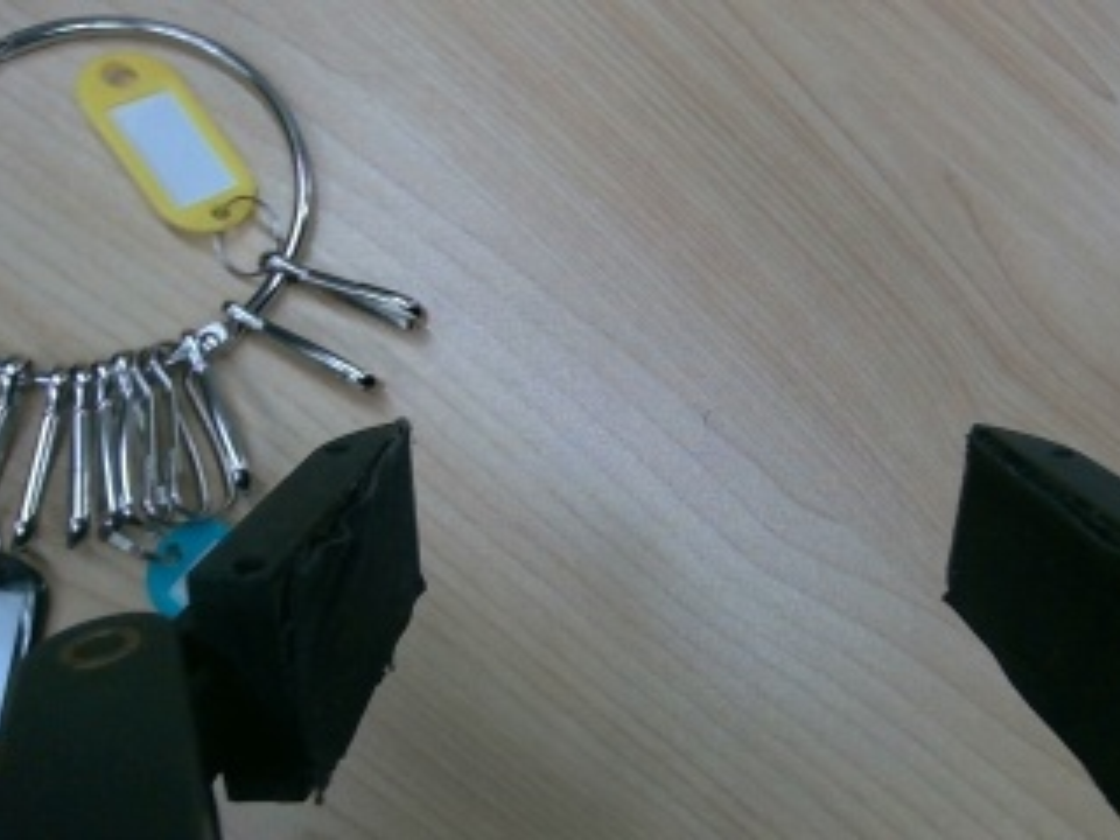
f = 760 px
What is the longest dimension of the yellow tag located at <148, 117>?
That's around 4.9 cm.
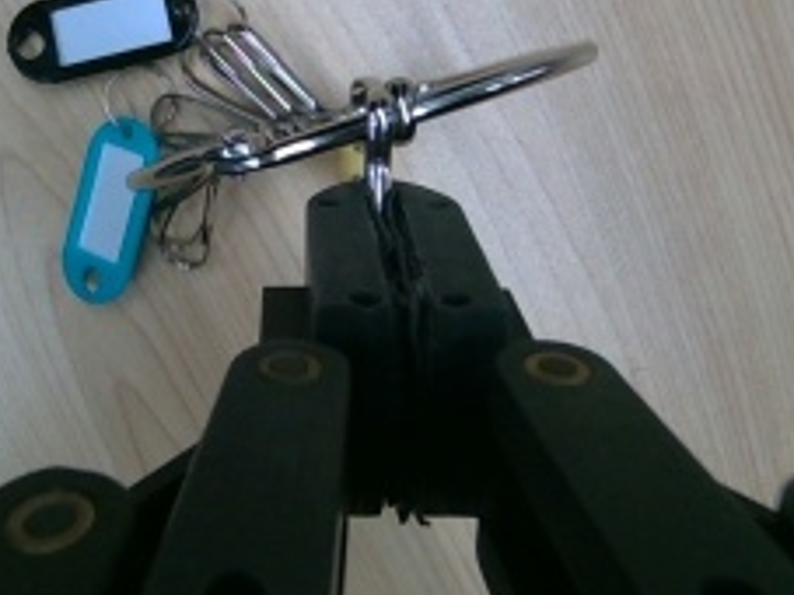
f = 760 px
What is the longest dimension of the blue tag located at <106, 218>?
That's around 4.7 cm.
